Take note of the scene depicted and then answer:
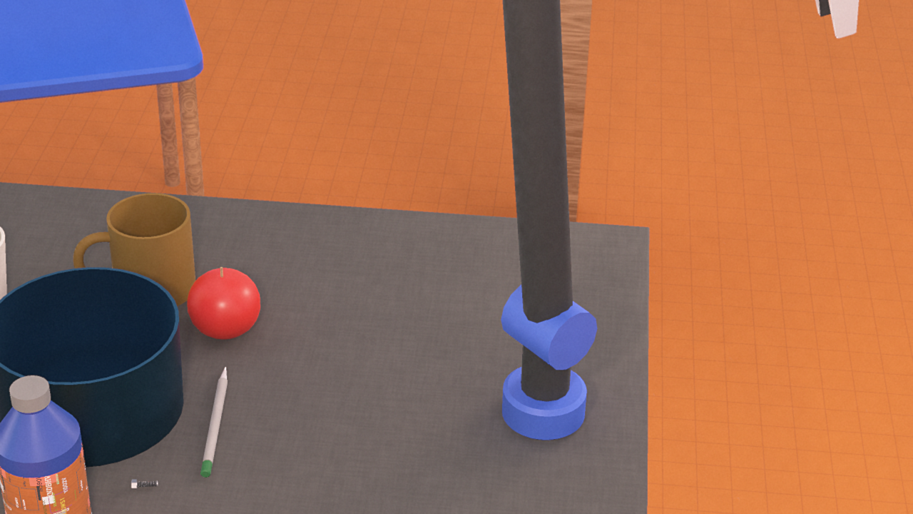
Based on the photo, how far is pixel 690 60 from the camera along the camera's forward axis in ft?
11.976

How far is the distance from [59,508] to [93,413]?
11.3 cm

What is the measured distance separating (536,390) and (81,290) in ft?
1.414

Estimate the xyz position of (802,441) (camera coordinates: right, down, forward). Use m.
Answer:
(0.529, 0.282, 2.662)

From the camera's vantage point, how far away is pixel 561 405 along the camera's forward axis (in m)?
1.542

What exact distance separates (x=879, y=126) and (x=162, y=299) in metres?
2.189

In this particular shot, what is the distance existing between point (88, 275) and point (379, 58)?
82.03 inches

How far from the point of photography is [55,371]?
1615mm

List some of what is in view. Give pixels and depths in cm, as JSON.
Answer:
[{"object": "bottle", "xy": [41, 454], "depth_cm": 135.7}, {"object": "pen", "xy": [214, 425], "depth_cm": 155.0}]

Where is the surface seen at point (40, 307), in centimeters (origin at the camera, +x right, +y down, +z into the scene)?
(-38.2, 4.6, 159.4)

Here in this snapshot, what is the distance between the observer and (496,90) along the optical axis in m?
3.530

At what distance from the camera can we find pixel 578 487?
1507 millimetres

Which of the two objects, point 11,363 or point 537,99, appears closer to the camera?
point 537,99

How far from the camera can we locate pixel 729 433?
2674 millimetres

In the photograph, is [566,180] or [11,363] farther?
[11,363]

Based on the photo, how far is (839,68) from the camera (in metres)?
3.635

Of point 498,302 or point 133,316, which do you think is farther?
point 498,302

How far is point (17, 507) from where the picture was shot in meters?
1.388
